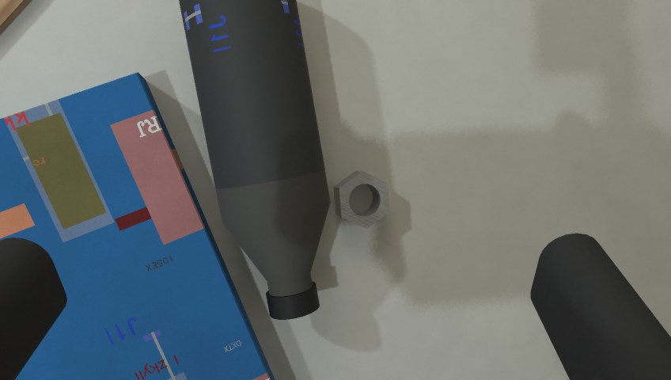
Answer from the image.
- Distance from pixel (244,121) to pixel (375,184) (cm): 10.1 cm
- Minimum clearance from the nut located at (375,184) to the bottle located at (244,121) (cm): 1.3 cm
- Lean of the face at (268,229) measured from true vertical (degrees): 60 deg
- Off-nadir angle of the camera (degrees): 13 deg
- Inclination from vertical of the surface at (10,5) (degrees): 89 deg
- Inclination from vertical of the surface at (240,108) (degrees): 69 deg
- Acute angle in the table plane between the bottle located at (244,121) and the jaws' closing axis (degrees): 81 deg
